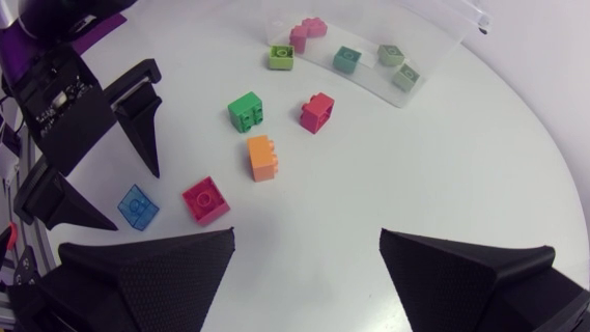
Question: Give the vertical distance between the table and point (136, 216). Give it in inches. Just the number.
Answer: 0.7

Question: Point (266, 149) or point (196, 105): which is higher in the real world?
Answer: point (266, 149)

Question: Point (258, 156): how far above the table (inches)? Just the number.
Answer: 1.2

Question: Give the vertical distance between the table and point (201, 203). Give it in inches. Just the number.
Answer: 0.7

